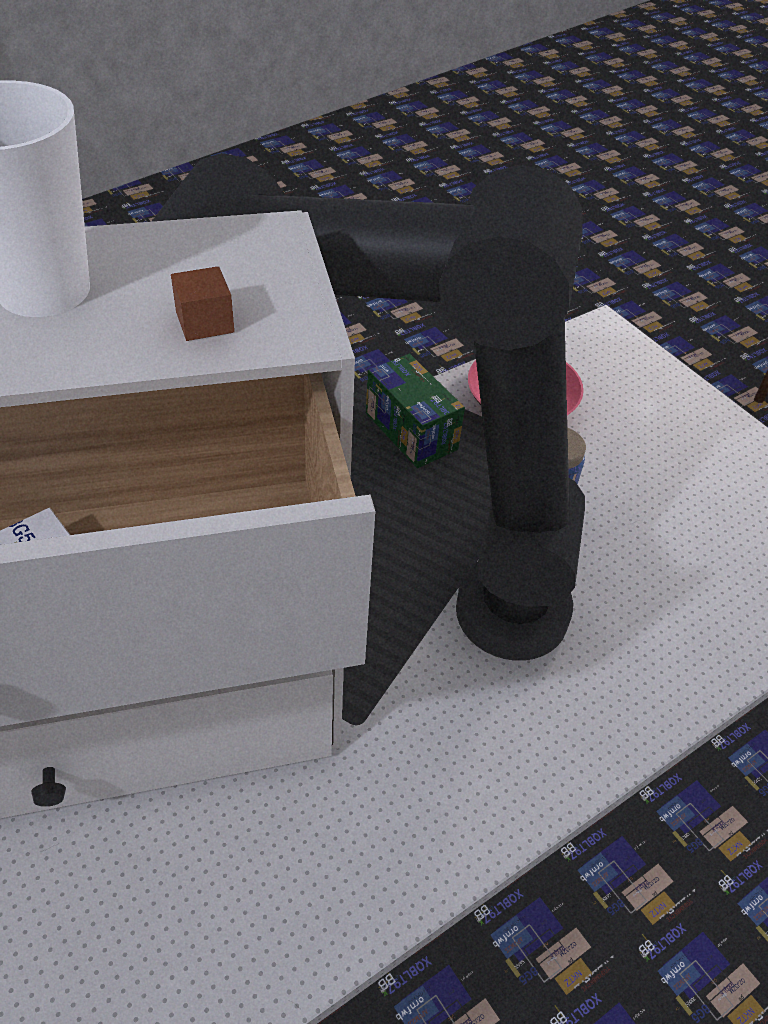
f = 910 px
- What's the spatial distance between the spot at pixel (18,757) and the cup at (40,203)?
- 0.475 meters
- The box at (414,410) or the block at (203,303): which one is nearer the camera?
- the block
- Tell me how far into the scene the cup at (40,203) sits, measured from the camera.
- 0.492 meters
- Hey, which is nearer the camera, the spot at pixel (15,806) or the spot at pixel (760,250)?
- the spot at pixel (15,806)
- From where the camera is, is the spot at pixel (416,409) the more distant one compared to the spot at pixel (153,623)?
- yes
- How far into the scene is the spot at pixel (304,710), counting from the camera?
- 0.813 meters
